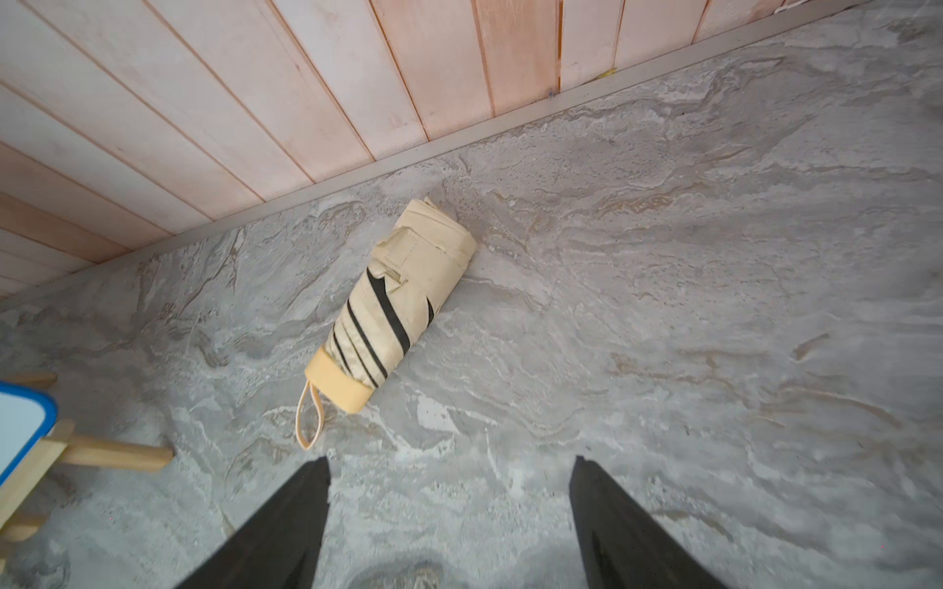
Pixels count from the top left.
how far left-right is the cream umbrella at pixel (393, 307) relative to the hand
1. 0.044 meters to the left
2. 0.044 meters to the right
1
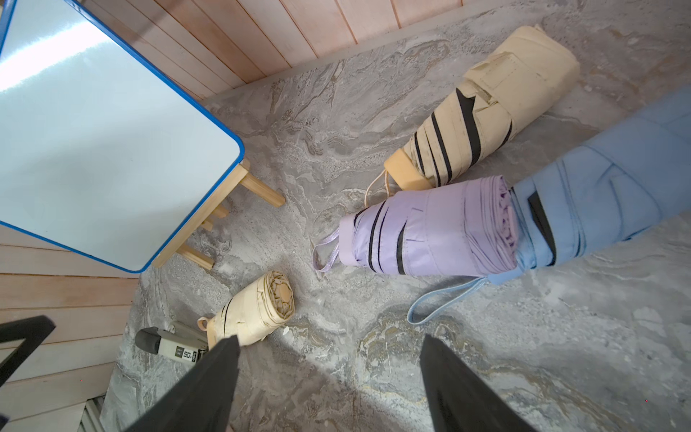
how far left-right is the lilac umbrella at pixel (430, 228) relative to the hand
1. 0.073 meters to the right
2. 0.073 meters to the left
1
